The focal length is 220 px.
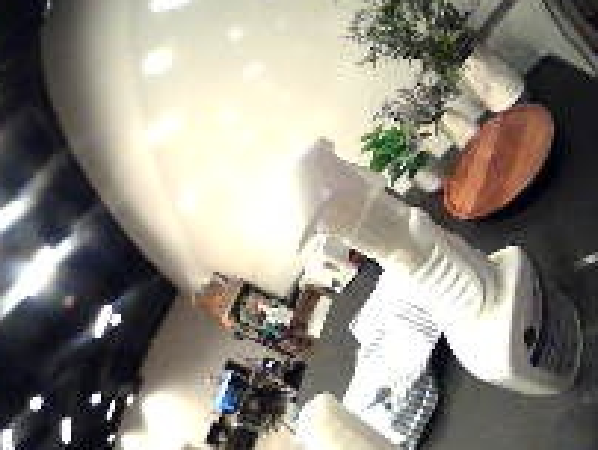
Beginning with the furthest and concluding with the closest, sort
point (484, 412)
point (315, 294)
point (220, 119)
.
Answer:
point (315, 294), point (220, 119), point (484, 412)

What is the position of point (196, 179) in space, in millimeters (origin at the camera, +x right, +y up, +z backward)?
(-681, 319, -1471)

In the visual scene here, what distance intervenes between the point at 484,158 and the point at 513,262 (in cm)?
35.1

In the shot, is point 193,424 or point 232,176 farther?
point 193,424

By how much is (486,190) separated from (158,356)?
253.90 inches

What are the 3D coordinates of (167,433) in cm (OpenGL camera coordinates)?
(-326.5, -442.9, -331.6)

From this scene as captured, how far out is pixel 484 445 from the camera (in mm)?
105

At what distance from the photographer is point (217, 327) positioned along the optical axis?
5.175 meters

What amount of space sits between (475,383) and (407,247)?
242 millimetres

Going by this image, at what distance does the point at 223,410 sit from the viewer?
3.696 m

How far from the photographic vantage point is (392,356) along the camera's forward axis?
269 millimetres

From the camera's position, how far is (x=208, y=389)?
164.75 inches

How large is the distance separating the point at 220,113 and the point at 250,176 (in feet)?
1.215

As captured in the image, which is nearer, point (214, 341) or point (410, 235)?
point (410, 235)

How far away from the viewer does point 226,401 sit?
3630mm

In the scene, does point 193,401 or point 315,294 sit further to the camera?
point 193,401

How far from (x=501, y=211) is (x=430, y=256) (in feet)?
1.059

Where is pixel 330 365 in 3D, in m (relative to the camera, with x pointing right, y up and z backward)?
(0.090, -0.449, -0.628)

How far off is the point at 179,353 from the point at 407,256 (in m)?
6.190

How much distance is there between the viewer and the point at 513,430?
0.291 feet

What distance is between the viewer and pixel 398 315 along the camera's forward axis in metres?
0.305

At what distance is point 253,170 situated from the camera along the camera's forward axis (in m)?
1.235

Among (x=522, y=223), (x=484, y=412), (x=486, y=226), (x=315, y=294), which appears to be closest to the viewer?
(x=484, y=412)
